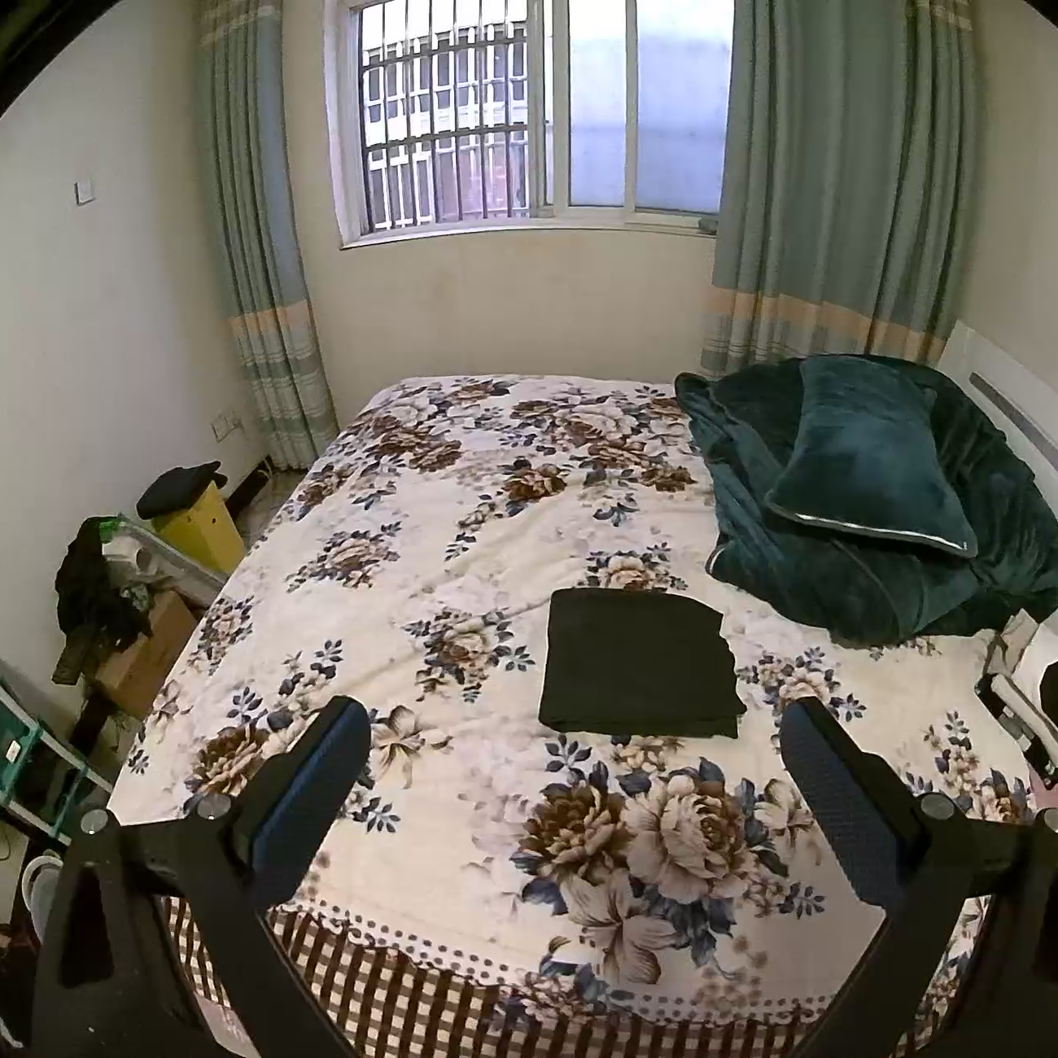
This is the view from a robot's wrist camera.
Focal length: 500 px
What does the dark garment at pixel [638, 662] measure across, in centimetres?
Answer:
29.5 cm
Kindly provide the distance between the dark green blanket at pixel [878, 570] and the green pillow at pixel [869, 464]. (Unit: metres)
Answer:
0.185 m
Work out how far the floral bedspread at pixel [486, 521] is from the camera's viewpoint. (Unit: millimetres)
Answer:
972 mm
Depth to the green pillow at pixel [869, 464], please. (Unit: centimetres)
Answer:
74.6 cm
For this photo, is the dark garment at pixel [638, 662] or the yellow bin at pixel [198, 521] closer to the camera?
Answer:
the dark garment
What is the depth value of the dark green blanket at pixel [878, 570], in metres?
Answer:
0.710 m
